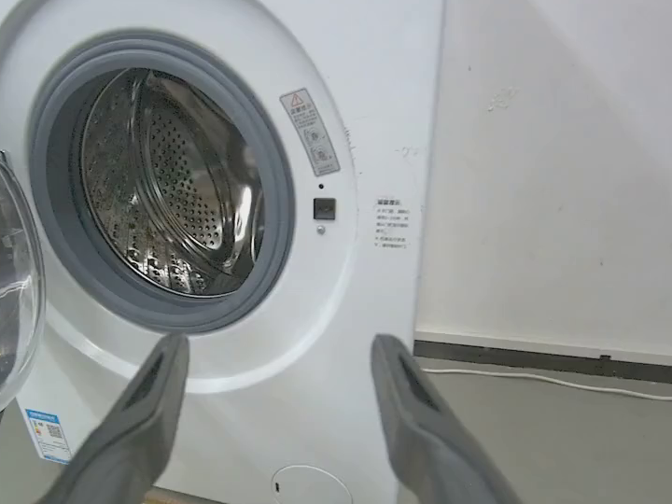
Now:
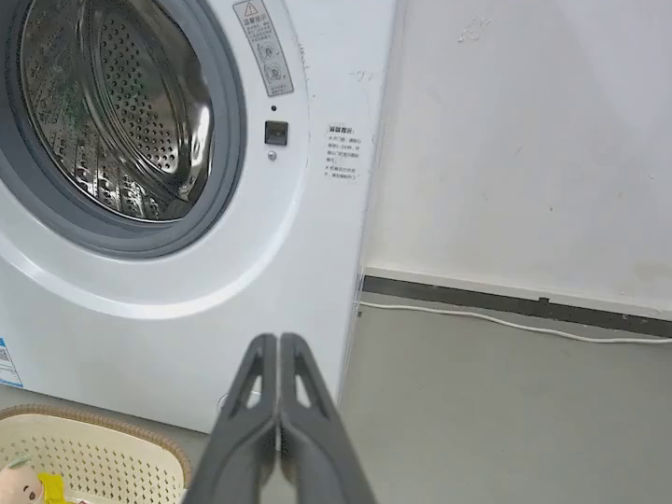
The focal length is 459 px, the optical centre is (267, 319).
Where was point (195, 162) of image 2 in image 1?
[238, 238]
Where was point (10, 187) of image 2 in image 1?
[71, 271]
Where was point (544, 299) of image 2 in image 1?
[606, 356]
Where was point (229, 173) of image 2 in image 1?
[279, 247]
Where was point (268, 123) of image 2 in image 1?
[316, 200]
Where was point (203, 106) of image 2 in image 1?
[245, 187]
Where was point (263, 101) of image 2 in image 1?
[311, 180]
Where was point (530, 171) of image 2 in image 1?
[575, 227]
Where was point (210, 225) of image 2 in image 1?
[262, 297]
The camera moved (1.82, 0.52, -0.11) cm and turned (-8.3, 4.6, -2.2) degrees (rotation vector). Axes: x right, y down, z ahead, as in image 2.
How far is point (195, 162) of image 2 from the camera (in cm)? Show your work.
Same point in image 1: (238, 238)
Lens distortion: small
Corrected for the turn = (238, 238) rotated by (8.3, -4.6, 2.2) degrees = (203, 164)
Disparity in x = 203 - 195 = 8 px, too small to triangulate
Depth by eye ≈ 86.4 cm
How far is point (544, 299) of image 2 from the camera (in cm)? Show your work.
Same point in image 1: (606, 356)
Lens distortion: small
Corrected for the turn = (606, 356) rotated by (8.3, -4.6, 2.2) degrees = (551, 301)
Disparity in x = 551 - 544 = 7 px, too small to triangulate
Depth by eye ≈ 98.6 cm
